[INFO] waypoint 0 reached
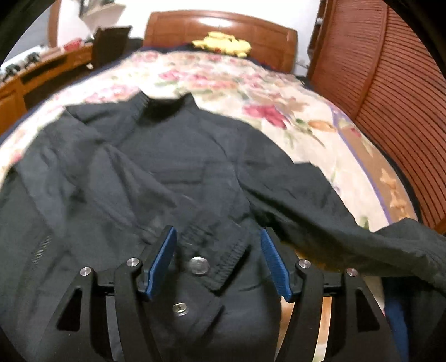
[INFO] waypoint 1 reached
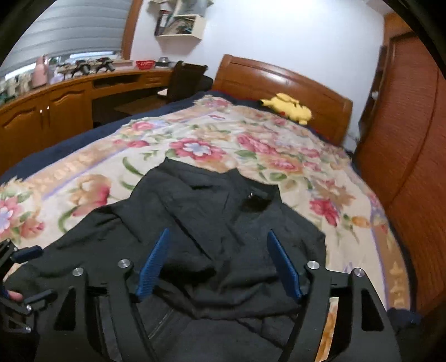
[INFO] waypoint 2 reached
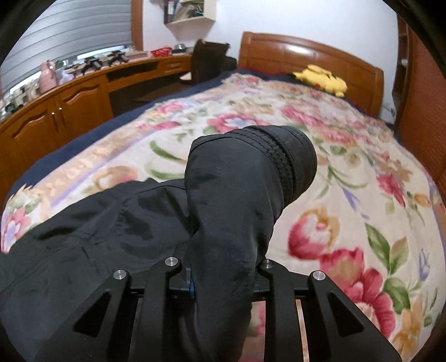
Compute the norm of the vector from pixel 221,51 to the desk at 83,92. 1030 mm
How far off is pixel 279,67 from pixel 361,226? 1545 mm
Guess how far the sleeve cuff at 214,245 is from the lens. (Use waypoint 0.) 126 mm
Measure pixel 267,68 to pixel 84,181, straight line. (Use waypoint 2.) 1641 mm
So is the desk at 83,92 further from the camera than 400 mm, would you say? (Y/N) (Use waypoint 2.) Y
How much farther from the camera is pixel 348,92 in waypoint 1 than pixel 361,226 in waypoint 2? 1016 mm
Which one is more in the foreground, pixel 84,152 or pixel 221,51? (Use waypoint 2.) Pixel 84,152
